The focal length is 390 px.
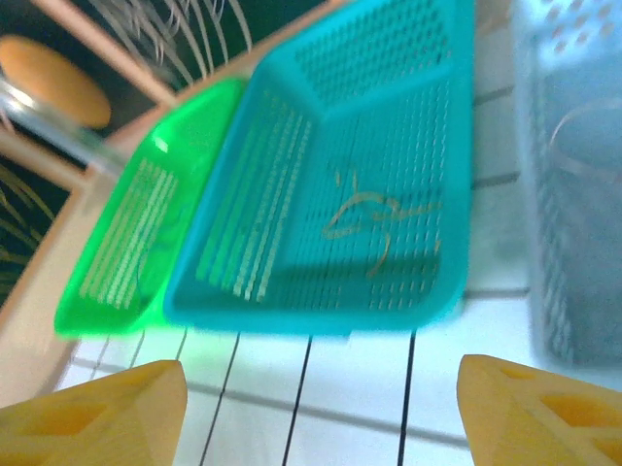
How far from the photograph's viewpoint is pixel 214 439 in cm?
36.7

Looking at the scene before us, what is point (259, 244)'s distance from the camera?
0.406m

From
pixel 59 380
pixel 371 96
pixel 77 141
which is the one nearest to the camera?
pixel 371 96

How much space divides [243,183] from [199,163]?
11.91 inches

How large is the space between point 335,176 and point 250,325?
23.4cm

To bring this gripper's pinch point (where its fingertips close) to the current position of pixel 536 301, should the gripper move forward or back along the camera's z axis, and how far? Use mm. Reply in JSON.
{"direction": "forward", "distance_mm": 85}

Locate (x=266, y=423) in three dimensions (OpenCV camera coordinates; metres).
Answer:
(-0.039, 0.166, 0.339)

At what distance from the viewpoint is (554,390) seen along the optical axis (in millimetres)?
71

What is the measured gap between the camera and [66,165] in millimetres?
742

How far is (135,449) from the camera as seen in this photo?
71 millimetres

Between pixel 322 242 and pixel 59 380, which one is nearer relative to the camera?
pixel 322 242

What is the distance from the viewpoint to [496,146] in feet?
1.086

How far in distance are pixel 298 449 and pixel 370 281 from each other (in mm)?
151

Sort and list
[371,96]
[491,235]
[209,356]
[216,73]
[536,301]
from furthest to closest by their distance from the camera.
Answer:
[216,73]
[371,96]
[209,356]
[491,235]
[536,301]

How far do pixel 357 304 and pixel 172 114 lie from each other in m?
0.461

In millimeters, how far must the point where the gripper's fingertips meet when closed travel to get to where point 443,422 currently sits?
203

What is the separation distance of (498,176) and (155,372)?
1.021 ft

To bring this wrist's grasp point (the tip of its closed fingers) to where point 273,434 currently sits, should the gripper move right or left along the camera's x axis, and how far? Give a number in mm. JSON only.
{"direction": "left", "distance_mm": 34}

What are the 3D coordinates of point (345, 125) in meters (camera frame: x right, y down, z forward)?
(0.043, -0.137, 0.473)

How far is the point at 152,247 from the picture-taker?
61.6 cm

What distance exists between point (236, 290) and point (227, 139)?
0.542ft

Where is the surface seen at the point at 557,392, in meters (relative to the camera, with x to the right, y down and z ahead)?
(0.046, 0.029, 0.070)

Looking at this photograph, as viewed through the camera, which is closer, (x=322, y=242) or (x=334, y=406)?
(x=334, y=406)

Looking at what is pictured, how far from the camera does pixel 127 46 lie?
53.6 centimetres

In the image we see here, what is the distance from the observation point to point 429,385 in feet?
0.887

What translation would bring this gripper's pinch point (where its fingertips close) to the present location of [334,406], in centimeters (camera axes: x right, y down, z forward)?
(1.7, 10.2, 21.4)

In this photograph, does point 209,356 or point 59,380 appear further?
point 59,380
